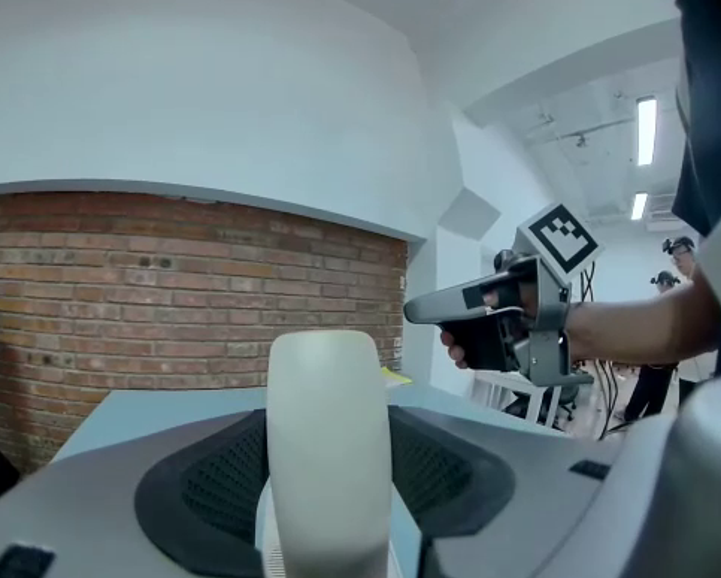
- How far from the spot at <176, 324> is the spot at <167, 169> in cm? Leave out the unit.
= 49.6
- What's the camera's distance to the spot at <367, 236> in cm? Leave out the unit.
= 105.3
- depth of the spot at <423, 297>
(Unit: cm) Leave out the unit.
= 21.7
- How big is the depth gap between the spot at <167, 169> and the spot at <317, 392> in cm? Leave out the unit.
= 39.1
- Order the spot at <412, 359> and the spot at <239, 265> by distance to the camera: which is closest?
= spot at <239, 265>
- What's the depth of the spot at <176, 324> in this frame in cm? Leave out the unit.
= 58.6
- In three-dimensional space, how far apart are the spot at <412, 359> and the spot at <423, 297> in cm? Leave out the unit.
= 97.0
